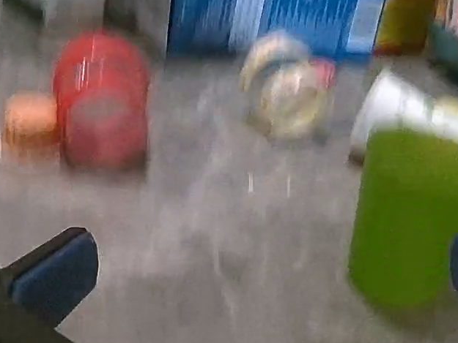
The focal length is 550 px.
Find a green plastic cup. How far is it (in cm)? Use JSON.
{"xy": [429, 188], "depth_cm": 24.2}
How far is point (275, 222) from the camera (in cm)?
33.3
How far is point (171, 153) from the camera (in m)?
0.390
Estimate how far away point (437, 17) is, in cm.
73.1
